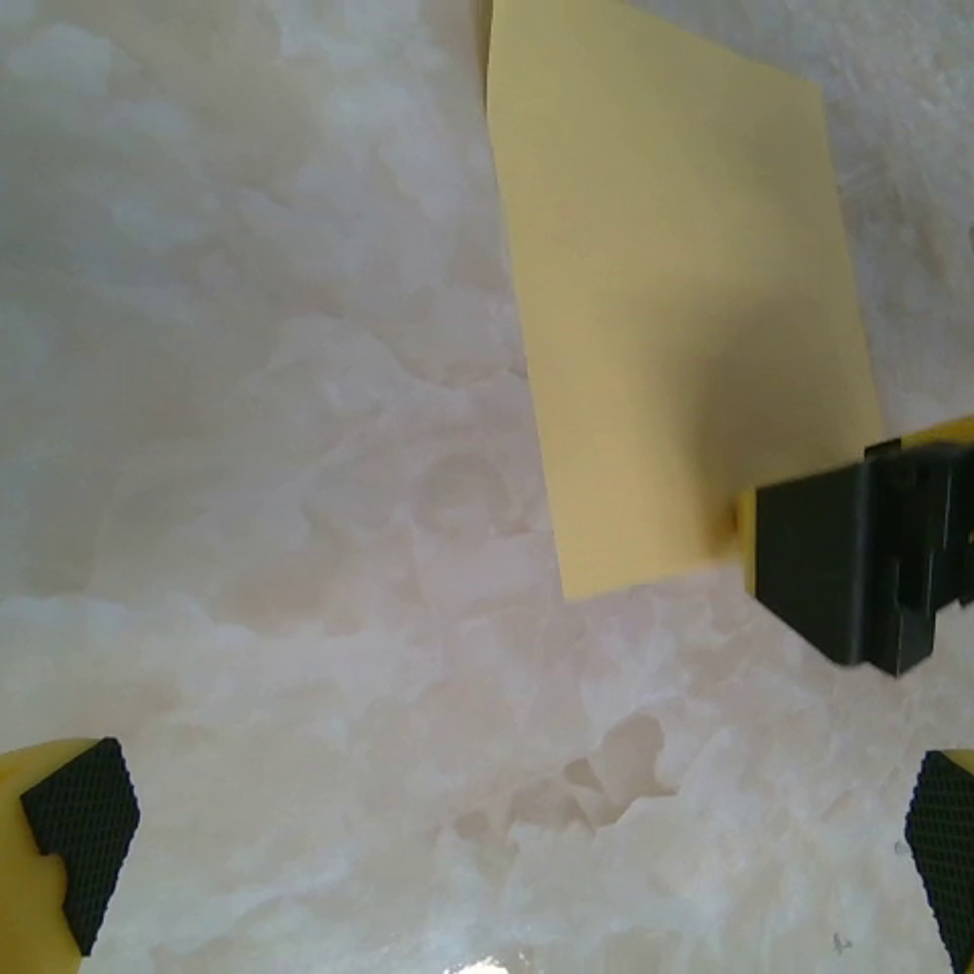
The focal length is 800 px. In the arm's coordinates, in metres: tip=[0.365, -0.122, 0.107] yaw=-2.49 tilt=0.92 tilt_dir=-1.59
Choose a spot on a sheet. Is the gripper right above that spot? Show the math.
Sheet: pixel (682, 305)
Spot straight below the gripper: (233, 733)
Gap right in the image ≈ 0.142 m
Gap up in the image ≈ 0.137 m
Image right, in the arm's axes = (cos(yaw), sin(yaw)) = (cos(-2.49), sin(-2.49)) = (-0.795, -0.606)
Image up, in the arm's axes = (-sin(yaw), cos(yaw)) = (0.606, -0.795)
Move = gap right · image right + gap up · image up = 0.142 · (-0.795, -0.606) + 0.137 · (0.606, -0.795) = (-0.030, -0.195) m
Goal = tip + move = (0.365, -0.122) + (-0.030, -0.195) = (0.335, -0.317) m
Length of the move = √((-0.030)² + (-0.195)²) = 0.197 m
Lined up (within 0.02 m)? 0.197 ≥ 0.02, so no
